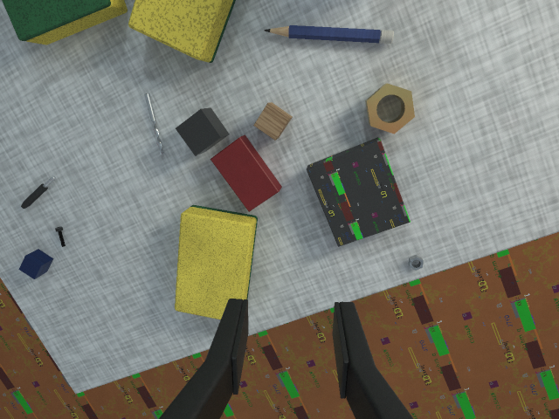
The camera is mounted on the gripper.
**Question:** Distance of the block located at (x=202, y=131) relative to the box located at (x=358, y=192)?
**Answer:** About 15.5 cm apart.

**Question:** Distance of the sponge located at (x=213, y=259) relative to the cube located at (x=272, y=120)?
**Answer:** About 15.0 cm apart.

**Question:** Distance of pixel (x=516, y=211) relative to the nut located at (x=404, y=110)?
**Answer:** About 14.9 cm apart.

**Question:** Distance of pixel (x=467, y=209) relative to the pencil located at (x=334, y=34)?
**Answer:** About 20.7 cm apart.

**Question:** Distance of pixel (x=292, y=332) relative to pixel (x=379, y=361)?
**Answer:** About 34.8 cm apart.

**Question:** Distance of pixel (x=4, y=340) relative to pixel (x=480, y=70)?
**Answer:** About 207.3 cm apart.

